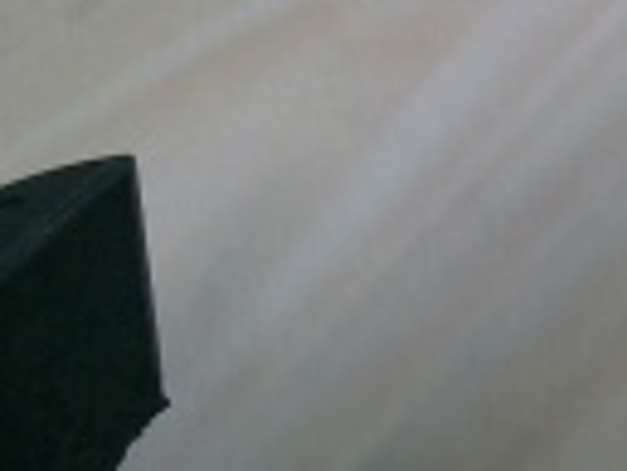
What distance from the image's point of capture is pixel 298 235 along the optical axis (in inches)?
5.37

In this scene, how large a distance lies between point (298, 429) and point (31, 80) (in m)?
0.064

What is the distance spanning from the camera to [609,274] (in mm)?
125

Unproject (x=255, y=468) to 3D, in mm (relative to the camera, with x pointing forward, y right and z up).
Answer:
(125, -6, -26)

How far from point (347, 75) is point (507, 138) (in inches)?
0.95

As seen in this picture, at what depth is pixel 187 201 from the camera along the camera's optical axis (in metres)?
0.142

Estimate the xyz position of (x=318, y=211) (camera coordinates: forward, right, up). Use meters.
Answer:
(0.137, 0.001, 0.003)

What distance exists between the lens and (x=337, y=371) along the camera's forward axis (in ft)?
0.420

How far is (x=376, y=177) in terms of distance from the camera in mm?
138

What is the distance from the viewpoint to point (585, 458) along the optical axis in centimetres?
11.7

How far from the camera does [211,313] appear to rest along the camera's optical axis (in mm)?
135

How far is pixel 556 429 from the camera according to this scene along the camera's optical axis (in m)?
0.119

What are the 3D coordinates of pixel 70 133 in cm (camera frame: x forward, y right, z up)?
(15.0, -3.1, 1.4)

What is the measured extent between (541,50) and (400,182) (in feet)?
0.089

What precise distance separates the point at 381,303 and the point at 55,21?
6.5 cm

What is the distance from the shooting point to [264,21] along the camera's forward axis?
0.498 feet

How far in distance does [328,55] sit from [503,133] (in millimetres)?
28
